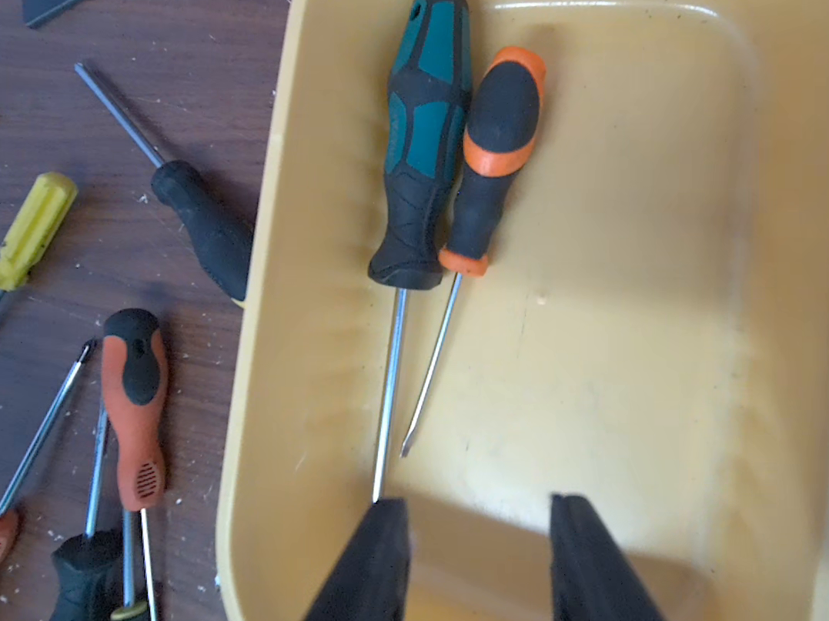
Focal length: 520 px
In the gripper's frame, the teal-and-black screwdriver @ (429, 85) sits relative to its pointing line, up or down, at 4.9 cm up.
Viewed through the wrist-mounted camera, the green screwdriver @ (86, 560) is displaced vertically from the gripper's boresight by 14.6 cm down.
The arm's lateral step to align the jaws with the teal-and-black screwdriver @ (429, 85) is 1.1 cm to the left.
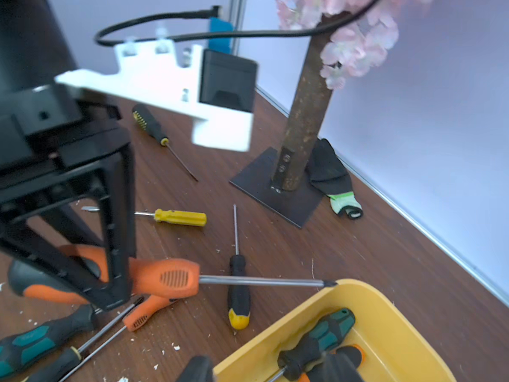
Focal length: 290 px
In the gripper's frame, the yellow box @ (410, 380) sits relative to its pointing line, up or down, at 21.2 cm down.
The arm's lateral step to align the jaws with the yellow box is 16.7 cm to the right.
